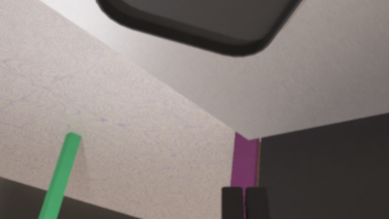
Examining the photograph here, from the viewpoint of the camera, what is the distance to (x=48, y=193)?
2.62 metres

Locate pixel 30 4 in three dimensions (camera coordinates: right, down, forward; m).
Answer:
(-0.684, -0.440, 1.555)

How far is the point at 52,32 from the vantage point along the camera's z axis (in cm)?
170.2

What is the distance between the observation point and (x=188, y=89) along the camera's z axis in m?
0.65

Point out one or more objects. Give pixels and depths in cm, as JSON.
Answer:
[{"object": "tray", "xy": [202, 7], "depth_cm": 45.9}]

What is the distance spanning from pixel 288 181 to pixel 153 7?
0.50m

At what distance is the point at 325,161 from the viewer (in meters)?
0.74

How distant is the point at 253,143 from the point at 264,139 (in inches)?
43.72

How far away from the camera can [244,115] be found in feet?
2.34

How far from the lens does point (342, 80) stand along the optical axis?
558 mm

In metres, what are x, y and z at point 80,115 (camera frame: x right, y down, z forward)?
(-0.783, 0.046, 2.515)

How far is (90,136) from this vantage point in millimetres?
2832

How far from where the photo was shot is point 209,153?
111.38 inches
